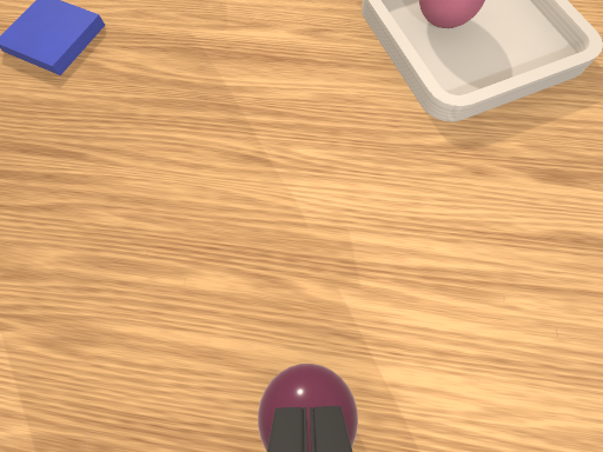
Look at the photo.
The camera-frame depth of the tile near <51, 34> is 23.9 cm.
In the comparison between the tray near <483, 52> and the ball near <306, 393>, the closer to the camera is the ball.
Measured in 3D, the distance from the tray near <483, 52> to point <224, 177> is 18.1 cm.
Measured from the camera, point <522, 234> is 19.2 cm away.
